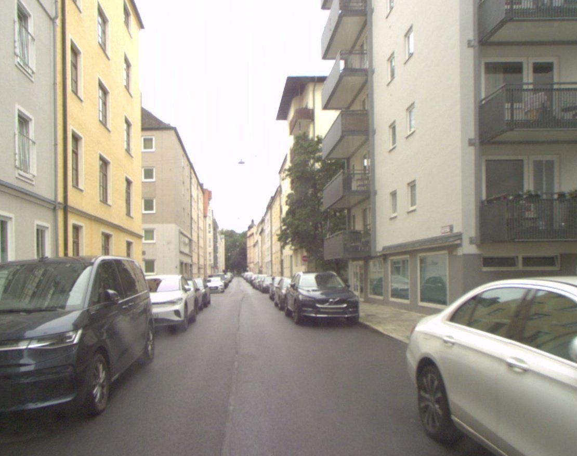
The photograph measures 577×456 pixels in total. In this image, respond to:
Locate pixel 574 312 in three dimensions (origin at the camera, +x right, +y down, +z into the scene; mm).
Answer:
(1773, 545, 3154)

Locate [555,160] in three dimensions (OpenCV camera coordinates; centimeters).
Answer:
(732, -178, 1440)

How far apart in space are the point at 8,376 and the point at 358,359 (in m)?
6.46

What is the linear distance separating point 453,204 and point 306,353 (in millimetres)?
7313

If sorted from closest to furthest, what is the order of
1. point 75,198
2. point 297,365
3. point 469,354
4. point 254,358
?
point 469,354 < point 297,365 < point 254,358 < point 75,198

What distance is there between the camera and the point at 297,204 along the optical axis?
3949 cm

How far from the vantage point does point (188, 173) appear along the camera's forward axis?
51732 mm

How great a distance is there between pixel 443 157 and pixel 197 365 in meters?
10.4

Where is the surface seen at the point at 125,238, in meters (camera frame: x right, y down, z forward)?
(-8.31, 0.57, 23.12)

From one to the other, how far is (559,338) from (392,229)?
17.0m

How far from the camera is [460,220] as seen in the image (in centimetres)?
1405

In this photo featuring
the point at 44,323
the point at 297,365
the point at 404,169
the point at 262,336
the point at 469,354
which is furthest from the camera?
the point at 404,169

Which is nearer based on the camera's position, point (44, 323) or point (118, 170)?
point (44, 323)

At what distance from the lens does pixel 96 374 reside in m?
5.03

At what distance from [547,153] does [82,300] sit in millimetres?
13096

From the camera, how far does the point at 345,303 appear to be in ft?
45.7

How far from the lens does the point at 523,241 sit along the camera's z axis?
1245cm

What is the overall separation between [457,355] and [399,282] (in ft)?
50.6

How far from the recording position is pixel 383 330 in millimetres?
13057

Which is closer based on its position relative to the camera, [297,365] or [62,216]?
[297,365]

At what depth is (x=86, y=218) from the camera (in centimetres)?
1698

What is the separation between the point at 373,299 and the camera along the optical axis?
22602 mm

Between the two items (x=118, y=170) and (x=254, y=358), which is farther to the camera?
(x=118, y=170)
